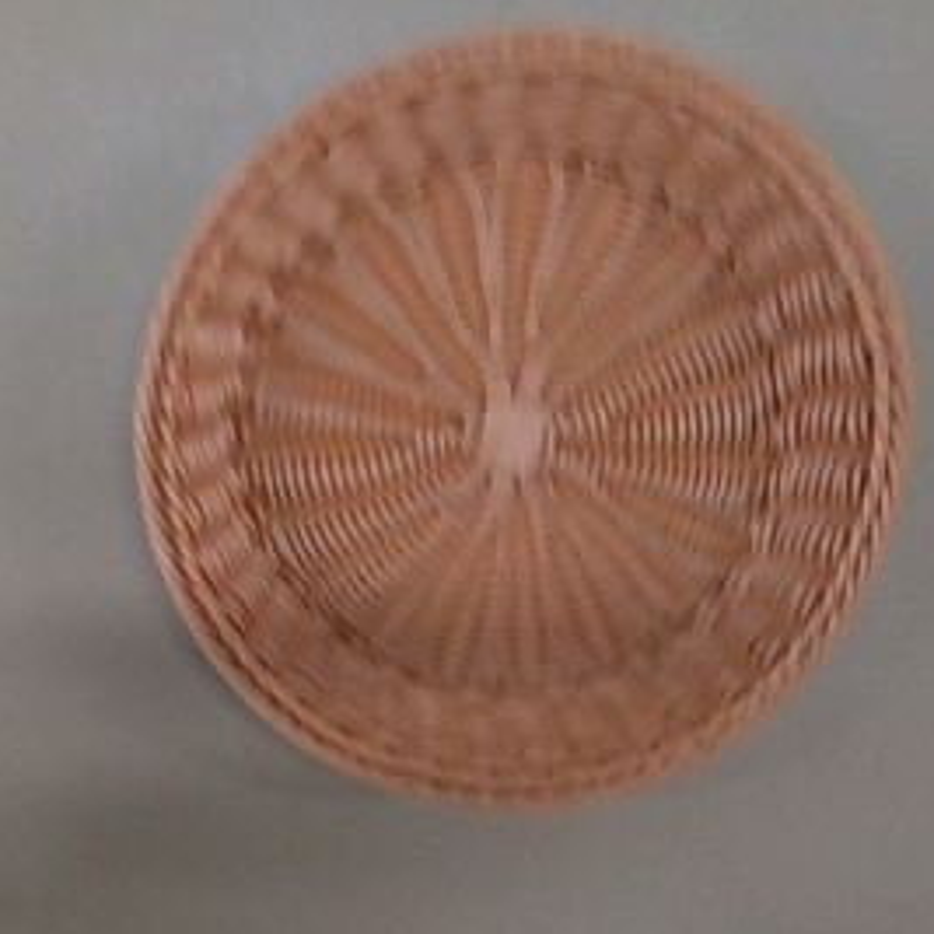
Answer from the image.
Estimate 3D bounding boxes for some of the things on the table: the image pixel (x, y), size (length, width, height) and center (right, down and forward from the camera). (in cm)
1. round wicker basket: [526, 418]; [28.2, 28.1, 5.4]; [1.7, -1.4, 55.2] cm

